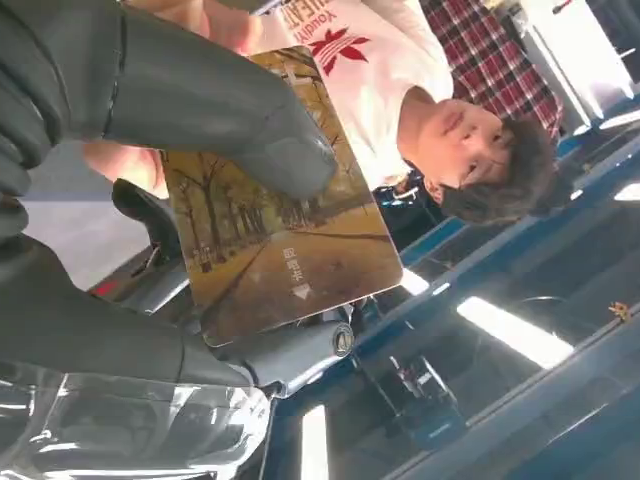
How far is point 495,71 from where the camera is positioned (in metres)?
1.504

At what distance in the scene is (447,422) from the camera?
6.181 feet

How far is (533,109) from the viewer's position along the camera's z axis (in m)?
1.500

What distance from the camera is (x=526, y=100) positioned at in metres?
1.500

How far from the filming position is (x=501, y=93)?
4.933 ft

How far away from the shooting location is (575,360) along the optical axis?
197.6 cm

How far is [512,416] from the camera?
2.003 meters

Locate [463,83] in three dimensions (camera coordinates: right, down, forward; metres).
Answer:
(0.503, -0.549, 1.513)

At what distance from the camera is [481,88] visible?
1.508 metres

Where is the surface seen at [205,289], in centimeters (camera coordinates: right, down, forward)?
(-2.9, 1.3, 11.0)

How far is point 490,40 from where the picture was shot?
150.4 centimetres
